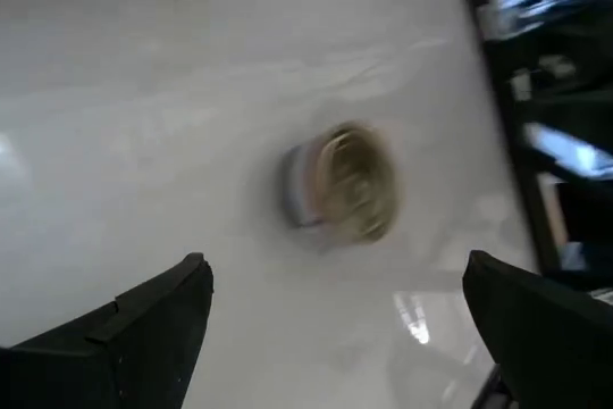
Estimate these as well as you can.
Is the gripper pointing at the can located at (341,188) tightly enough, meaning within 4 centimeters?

yes

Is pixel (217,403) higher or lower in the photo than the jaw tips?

lower

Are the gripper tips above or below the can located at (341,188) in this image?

below

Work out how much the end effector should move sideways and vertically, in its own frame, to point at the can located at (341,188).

right 17 millimeters and down 24 millimeters

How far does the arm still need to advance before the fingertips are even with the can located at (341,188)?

167 millimeters

